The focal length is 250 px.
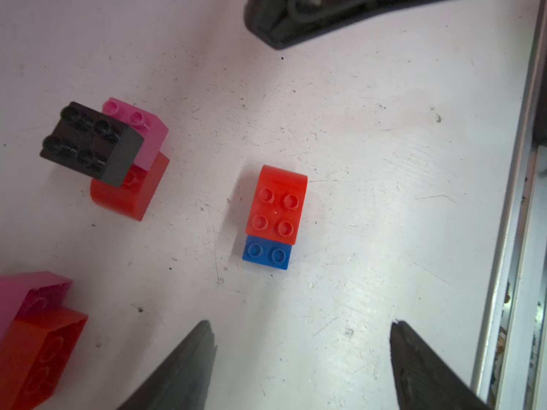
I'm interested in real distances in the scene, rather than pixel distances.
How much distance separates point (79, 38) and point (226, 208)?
17.7 centimetres

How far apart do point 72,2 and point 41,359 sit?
0.248 metres

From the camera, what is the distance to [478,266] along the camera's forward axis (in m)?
0.189

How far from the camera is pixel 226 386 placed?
0.574 ft

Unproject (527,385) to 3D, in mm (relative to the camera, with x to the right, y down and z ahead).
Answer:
(199, 132, 176)

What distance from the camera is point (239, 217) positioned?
0.191 meters

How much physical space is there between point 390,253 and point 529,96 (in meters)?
0.209

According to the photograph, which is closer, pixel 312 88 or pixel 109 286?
pixel 109 286

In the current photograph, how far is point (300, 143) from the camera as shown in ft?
0.659

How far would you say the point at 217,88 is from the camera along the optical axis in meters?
0.206

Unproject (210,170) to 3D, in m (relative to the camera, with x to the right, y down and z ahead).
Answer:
(-0.047, -0.025, 0.196)

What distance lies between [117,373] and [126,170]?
0.411 ft

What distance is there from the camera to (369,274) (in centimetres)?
18.6

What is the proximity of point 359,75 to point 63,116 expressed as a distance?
0.691 feet

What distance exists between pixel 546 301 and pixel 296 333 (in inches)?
8.29

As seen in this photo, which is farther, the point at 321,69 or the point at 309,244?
the point at 321,69

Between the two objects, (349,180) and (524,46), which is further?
(524,46)

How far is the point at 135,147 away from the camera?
0.503 feet

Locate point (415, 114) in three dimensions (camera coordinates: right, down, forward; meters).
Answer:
(0.128, -0.076, 0.207)

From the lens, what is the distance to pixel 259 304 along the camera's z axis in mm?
183

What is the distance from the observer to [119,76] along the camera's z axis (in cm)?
20.7
